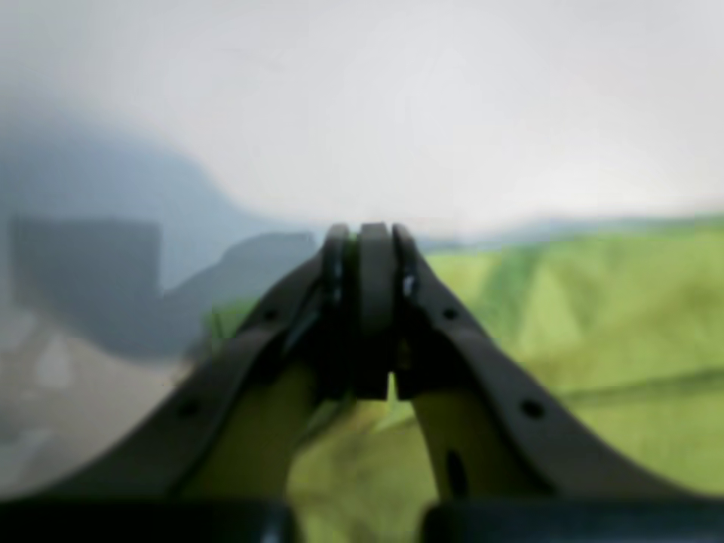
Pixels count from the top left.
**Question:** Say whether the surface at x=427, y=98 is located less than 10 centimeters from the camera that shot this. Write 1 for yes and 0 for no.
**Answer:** 0

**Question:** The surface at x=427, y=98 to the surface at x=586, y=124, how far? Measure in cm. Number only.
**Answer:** 6.5

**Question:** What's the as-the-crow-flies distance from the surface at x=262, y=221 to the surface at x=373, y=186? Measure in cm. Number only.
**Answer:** 4.5

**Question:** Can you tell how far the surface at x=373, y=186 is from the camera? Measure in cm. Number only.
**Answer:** 16.0

